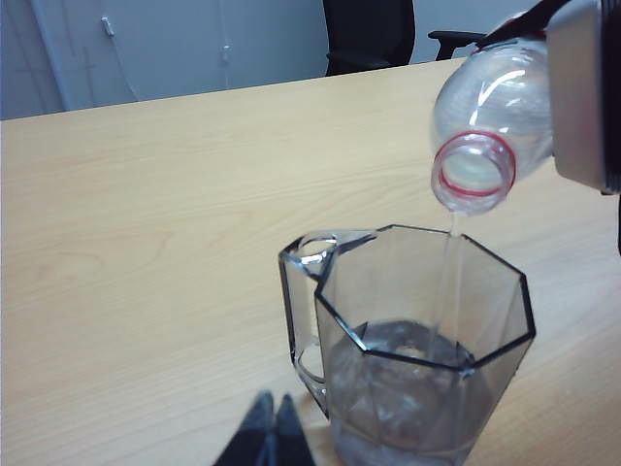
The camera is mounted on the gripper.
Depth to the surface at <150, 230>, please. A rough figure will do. 0.38 metres
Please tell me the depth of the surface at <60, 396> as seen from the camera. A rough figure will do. 0.25 metres
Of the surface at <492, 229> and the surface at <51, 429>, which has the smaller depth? the surface at <51, 429>
